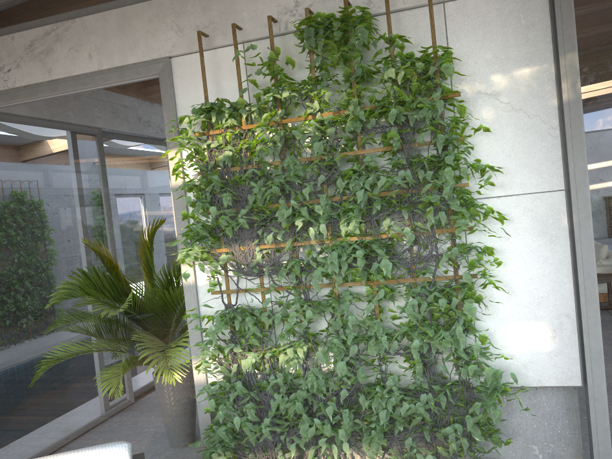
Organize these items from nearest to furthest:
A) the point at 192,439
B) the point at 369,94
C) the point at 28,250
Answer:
1. the point at 369,94
2. the point at 192,439
3. the point at 28,250

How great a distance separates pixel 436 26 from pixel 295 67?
2.38 feet

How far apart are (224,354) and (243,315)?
9.8 inches

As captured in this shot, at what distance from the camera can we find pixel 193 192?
315 centimetres

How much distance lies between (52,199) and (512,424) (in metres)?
2.96

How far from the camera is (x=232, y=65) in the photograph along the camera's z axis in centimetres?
314

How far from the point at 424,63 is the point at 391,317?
1235 mm

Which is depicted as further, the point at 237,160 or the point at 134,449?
the point at 134,449

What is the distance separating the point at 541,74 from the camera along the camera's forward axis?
2.69 m

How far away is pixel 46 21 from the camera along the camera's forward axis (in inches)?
136

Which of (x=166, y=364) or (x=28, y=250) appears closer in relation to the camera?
(x=166, y=364)

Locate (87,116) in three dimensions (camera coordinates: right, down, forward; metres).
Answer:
(-1.32, -0.68, 3.46)

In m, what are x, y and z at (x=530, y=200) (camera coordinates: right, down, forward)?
(1.07, -0.14, 2.74)

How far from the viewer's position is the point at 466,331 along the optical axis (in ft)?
8.97

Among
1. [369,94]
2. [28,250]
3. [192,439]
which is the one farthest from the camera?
[28,250]

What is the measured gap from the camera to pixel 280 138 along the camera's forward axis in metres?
2.88

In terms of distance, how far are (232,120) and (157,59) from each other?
2.19 feet

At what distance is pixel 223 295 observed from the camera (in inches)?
128

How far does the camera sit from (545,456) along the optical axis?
2.87 meters

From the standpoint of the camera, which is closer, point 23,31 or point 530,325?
point 530,325

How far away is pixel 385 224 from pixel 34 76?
2.33m

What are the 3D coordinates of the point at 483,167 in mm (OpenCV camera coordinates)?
(865, -302, 2795)

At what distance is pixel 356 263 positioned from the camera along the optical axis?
2.86m
